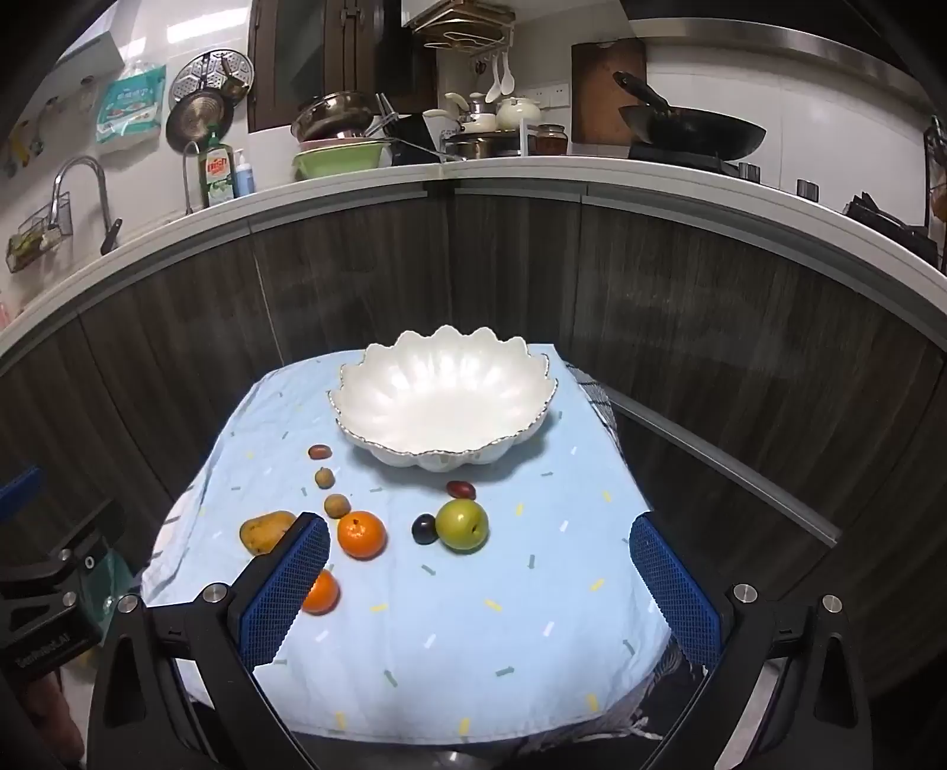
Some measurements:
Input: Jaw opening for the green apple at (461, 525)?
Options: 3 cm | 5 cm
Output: 5 cm
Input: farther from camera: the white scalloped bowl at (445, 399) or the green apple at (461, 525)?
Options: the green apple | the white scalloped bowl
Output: the white scalloped bowl
